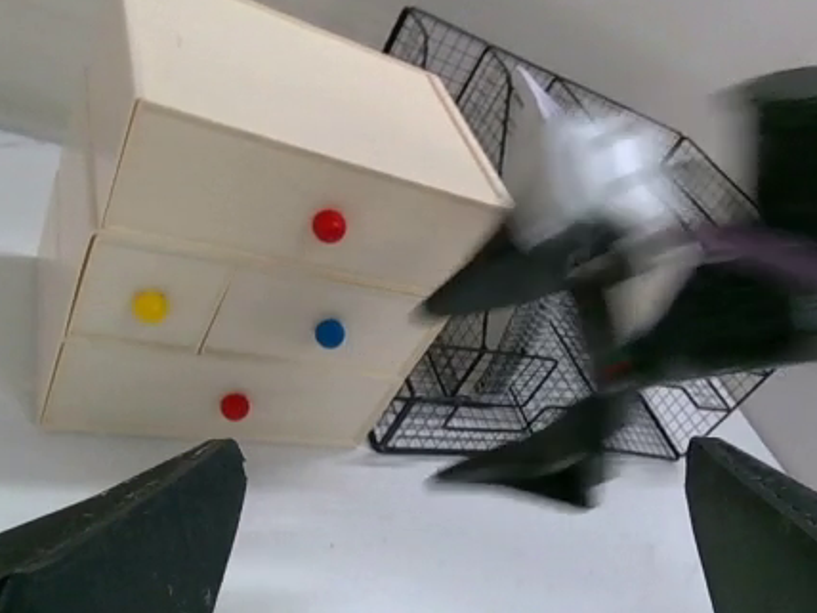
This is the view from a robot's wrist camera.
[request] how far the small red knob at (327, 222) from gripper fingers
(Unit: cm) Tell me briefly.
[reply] 29.6 cm from the fingertips.
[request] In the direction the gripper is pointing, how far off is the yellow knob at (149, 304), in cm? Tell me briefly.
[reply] 20.9 cm from the fingertips.
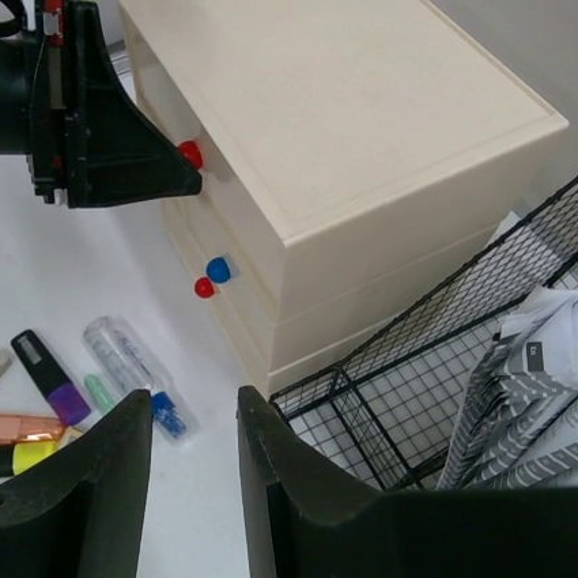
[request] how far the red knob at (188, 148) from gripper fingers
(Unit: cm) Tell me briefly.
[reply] 22.0 cm from the fingertips.
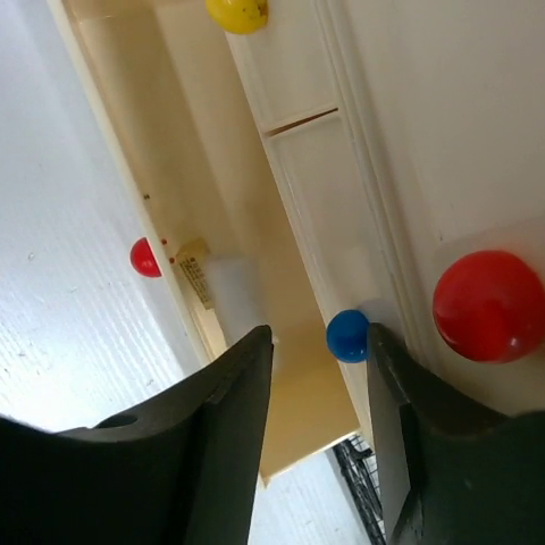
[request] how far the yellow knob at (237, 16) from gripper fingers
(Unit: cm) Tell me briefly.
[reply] 9.7 cm from the fingertips.
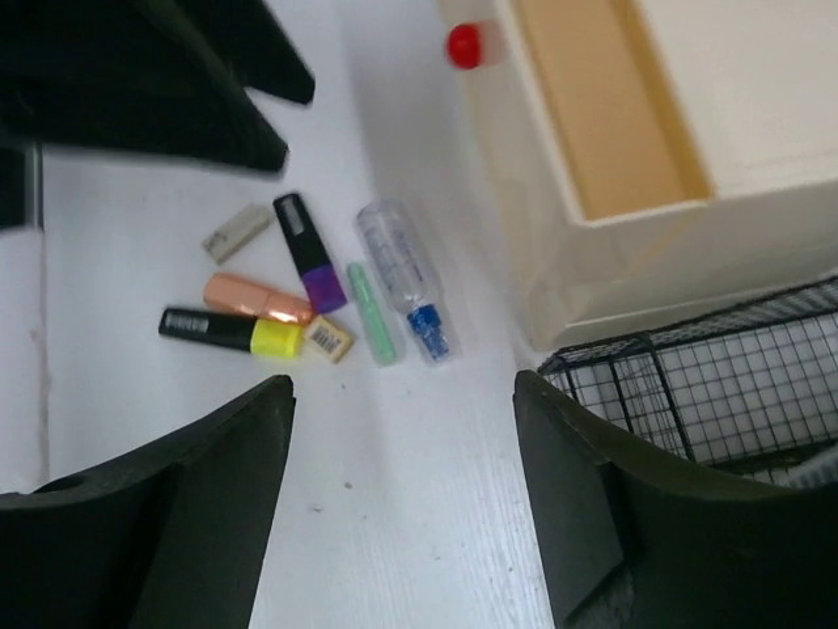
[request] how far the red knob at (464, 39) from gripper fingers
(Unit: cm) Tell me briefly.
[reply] 15.9 cm from the fingertips.
